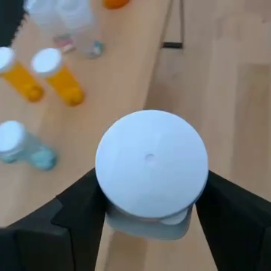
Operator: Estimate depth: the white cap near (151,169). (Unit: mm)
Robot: ~80mm
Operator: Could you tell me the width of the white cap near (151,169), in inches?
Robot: ~1.5in
